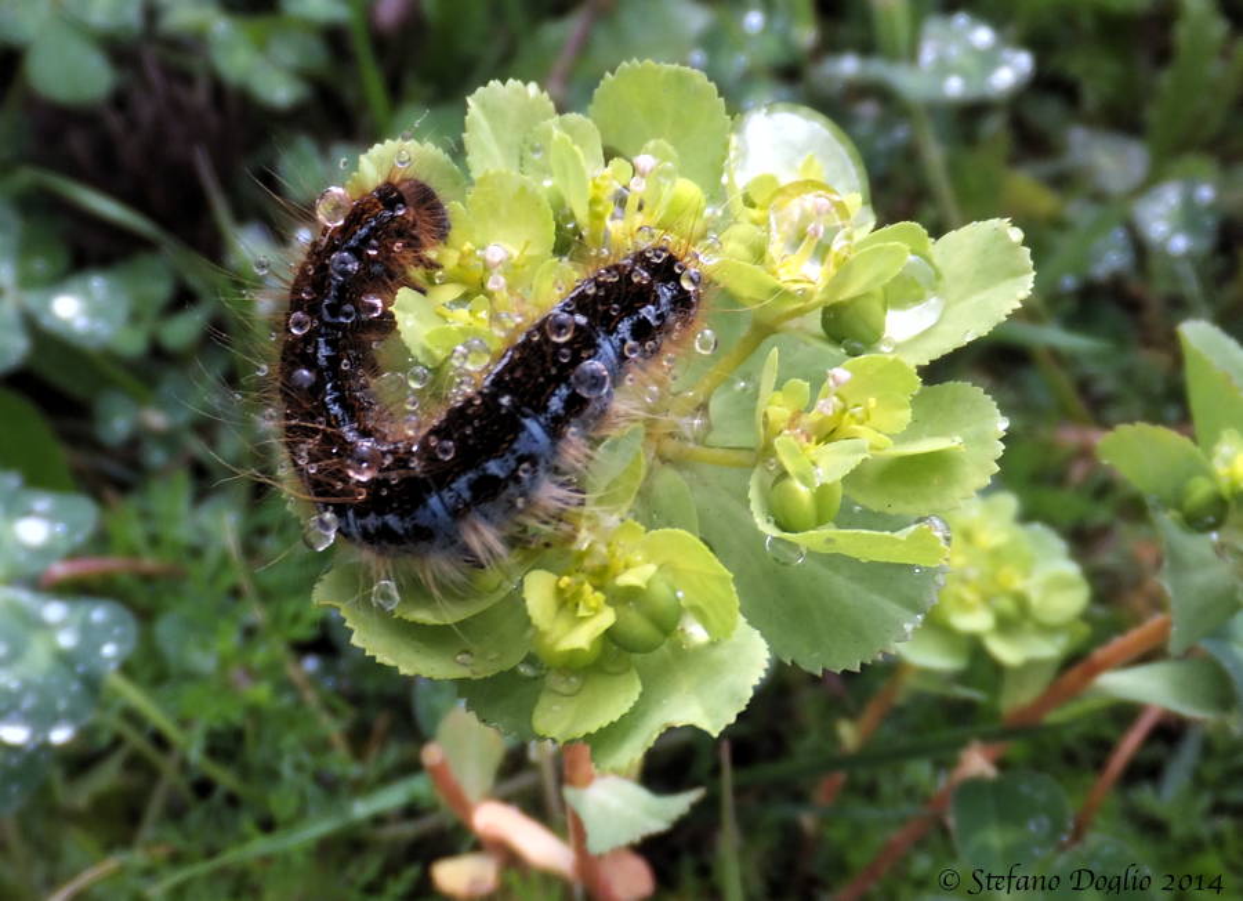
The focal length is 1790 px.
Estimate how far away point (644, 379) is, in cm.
7.0
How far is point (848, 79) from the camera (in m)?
0.127
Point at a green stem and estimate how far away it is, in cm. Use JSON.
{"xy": [173, 733], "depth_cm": 9.3}
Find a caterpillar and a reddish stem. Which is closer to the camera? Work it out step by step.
Caterpillar: pixel (478, 426), depth ≈ 6.9 cm
Reddish stem: pixel (104, 568), depth ≈ 10.0 cm
Comparison: 6.9 < 10.0
Closer to the camera: caterpillar
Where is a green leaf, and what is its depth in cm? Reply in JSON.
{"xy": [810, 587], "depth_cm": 7.2}
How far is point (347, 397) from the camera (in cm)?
7.3
